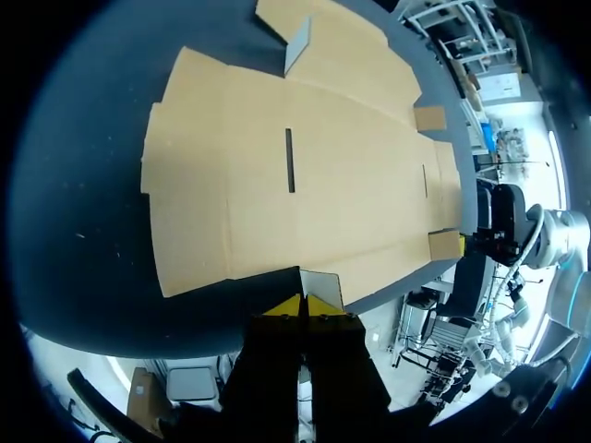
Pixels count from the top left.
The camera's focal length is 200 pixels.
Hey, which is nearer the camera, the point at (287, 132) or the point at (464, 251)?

It's the point at (287, 132).

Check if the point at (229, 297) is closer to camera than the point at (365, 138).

Yes.

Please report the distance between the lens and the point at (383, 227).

The point at (383, 227) sits about 169 mm away.

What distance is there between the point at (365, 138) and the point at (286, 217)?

About 104 mm, straight-line.

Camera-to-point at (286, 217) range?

The point at (286, 217) sits about 121 mm away.

